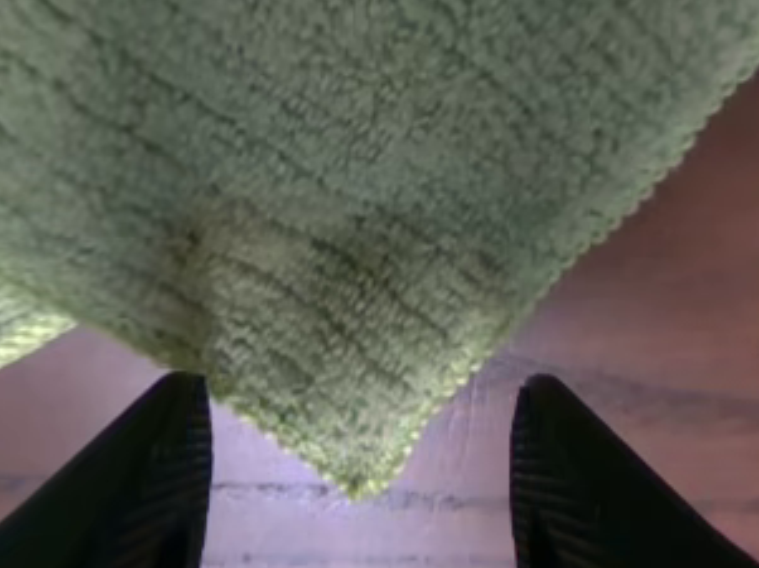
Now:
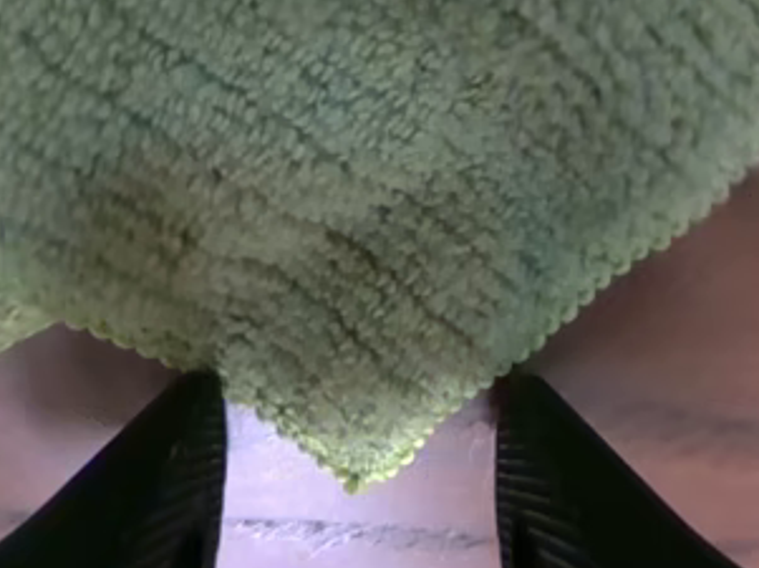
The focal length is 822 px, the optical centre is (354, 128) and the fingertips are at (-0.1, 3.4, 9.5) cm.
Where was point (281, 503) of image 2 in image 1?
[289, 471]
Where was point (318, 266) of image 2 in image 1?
[307, 271]
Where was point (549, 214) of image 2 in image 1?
[502, 216]
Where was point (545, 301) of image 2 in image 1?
[506, 294]
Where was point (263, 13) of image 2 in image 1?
[248, 57]
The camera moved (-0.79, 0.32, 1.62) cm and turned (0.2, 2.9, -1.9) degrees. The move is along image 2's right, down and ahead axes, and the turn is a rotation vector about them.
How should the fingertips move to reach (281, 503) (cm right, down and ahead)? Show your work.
Match in image 1: (289, 471)
Lens distortion: small
Corrected for the turn = (289, 471) rotated by (-0.2, -2.9, 1.9) degrees = (235, 473)
Shift in x = 235 − 281 = -46 px
Pixels from centre = 235 − 354 = -119 px
Depth = (focal length × move right − pixels from centre × move ahead) ÷ shift = (822 × (-0.79) − (-119) × 1.62) ÷ (-46) = (-649.38 − (-192.78)) ÷ (-46) = -456.6 ÷ (-46) = 9.9 cm
Right of the camera = (x − centre x) × depth ÷ focal length = (281 − 354) × 9.9 ÷ 822 = -0.9 cm
Down from the camera = (y − centre y) × depth ÷ focal length = (503 − 128) × 9.9 ÷ 822 = 4.5 cm
From the fingertips = (right, down, depth) − fingertips = (-0.9, 4.5, 9.9) − (-0.1, 3.4, 9.5) = (-0.8, 1.1, 0.4) cm
If I closed now, would that point be between the fingertips? maybe
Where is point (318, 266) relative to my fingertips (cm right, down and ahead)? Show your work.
Match in image 1: (307, 271)
Lens distortion: small
Corrected for the turn = (307, 271) rotated by (-0.2, -2.9, 1.9) degrees = (260, 272)
Shift in x = 260 − 318 = -58 px
Pixels from centre = 260 − 354 = -94 px
Depth = (focal length × move right − pixels from centre × move ahead) ÷ shift = (822 × (-0.79) − (-94) × 1.62) ÷ (-58) = (-649.38 − (-152.28)) ÷ (-58) = -497.1 ÷ (-58) = 8.6 cm
Right of the camera = (x − centre x) × depth ÷ focal length = (318 − 354) × 8.6 ÷ 822 = -0.4 cm
Down from the camera = (y − centre y) × depth ÷ focal length = (266 − 128) × 8.6 ÷ 822 = 1.4 cm
From the fingertips = (right, down, depth) − fingertips = (-0.4, 1.4, 8.6) − (-0.1, 3.4, 9.5) = (-0.3, -2.0, -0.9) cm
If I closed now, would that point be between the fingertips? no
